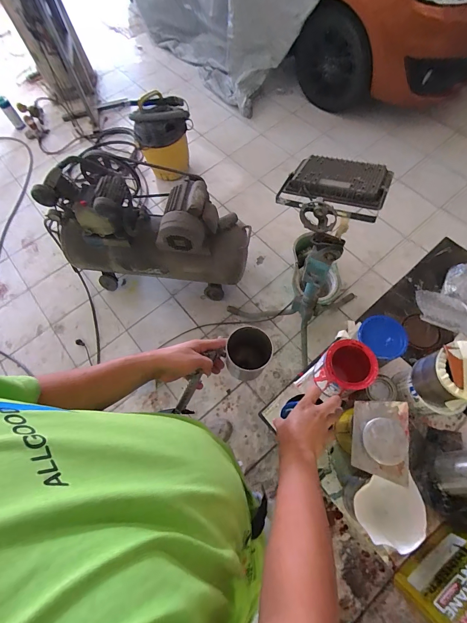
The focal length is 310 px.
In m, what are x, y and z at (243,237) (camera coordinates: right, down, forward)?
(0.042, -0.327, 1.346)

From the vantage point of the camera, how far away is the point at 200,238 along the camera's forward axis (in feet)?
4.196

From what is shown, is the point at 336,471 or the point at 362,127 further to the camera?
the point at 362,127

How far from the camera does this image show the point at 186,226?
3.742ft

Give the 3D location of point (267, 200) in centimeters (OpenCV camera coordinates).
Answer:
(22.2, -71.6, 197.3)

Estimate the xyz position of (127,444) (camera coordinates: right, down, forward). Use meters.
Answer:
(-0.111, 0.138, 0.319)

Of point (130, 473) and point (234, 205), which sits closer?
point (130, 473)

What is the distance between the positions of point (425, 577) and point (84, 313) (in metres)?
1.745

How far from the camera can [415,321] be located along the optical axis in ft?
2.618

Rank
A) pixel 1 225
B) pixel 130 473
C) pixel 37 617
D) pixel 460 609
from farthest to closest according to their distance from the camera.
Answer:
1. pixel 1 225
2. pixel 460 609
3. pixel 130 473
4. pixel 37 617

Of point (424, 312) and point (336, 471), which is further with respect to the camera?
point (424, 312)

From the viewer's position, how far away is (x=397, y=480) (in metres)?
0.542

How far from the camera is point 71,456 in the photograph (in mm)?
266

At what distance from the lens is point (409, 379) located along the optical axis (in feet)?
2.121

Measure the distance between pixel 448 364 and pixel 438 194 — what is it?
1.914m

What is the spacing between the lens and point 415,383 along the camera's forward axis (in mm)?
615

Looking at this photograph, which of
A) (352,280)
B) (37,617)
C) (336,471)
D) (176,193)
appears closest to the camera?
(37,617)

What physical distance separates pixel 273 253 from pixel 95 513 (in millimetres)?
1649

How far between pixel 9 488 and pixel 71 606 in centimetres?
8.7

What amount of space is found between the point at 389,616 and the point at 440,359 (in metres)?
1.239

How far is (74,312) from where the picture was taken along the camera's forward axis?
1735 millimetres

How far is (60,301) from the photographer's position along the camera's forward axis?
71.56 inches

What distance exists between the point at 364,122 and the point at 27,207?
255.7 centimetres
